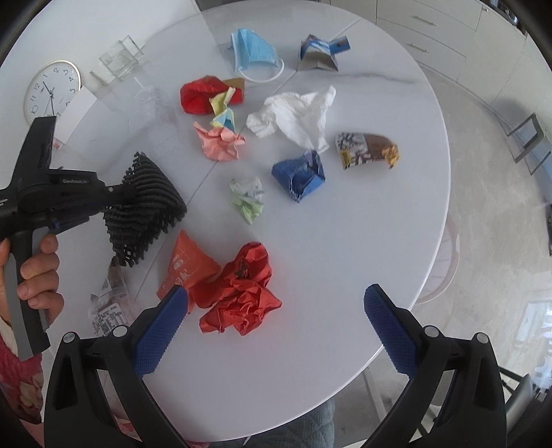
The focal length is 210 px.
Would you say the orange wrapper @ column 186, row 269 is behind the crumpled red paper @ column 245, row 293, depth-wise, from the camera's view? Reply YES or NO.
YES

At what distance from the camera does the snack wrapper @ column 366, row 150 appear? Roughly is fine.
167mm

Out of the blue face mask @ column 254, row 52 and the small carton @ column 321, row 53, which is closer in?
The small carton

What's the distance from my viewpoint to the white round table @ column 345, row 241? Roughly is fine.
175mm

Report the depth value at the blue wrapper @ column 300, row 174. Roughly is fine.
176mm

